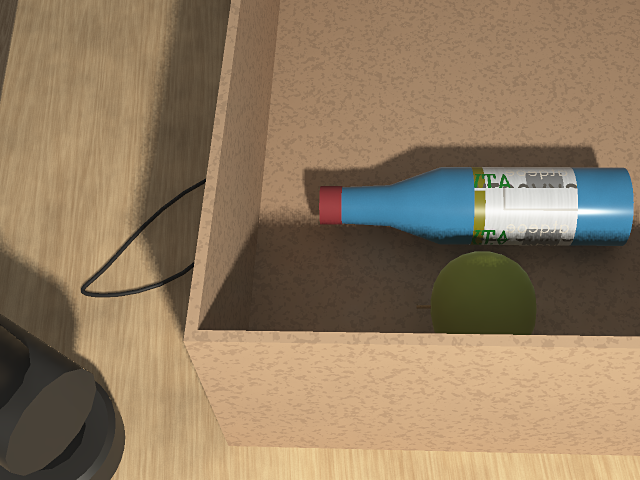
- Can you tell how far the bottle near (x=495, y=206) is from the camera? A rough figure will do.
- 25 inches
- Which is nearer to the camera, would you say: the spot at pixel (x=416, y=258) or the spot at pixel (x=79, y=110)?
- the spot at pixel (x=416, y=258)
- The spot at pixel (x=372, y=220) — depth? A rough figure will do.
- 26 inches
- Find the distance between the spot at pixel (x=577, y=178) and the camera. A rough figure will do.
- 25 inches
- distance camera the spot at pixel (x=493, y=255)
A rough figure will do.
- 23 inches
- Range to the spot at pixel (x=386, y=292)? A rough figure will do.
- 26 inches
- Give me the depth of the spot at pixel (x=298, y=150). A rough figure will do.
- 29 inches
